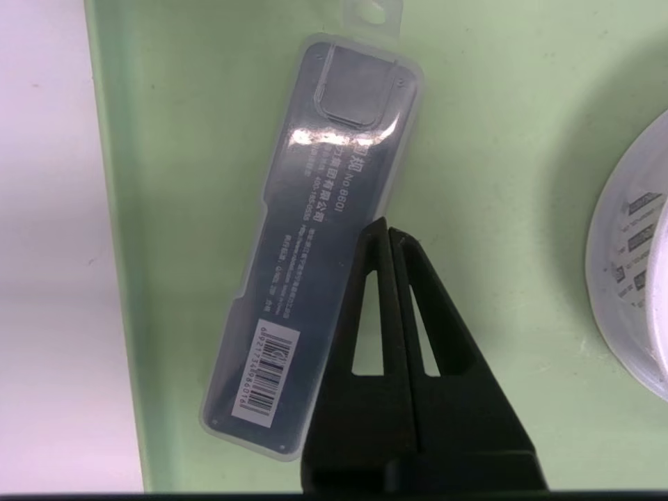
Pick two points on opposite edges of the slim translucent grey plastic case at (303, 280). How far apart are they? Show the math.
Actual size ≈ 13.2 cm
Endpoints: (256, 450), (368, 47)
Size in the image = √((368 − 256)² + (450 − 47)²) = 418 px
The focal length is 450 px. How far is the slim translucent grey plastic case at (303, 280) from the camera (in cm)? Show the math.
Depth = focal length × actual size / size in the image = 450 × 13.2 / 418 = 14.2 cm
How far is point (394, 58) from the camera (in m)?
0.131
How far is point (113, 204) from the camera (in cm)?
15.1
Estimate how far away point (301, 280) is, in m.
0.141
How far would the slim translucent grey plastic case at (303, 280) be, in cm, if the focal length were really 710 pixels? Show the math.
Depth = focal length × actual size / size in the image = 710 × 13.2 / 418 = 22.4 cm
